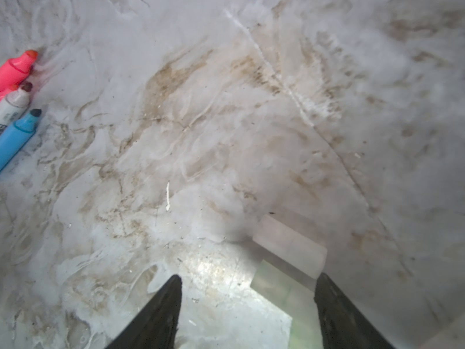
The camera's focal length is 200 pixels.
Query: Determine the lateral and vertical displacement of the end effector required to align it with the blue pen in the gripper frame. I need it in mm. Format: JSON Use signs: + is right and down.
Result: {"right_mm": -212, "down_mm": -39}
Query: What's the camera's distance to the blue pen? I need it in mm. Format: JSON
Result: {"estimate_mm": 177}
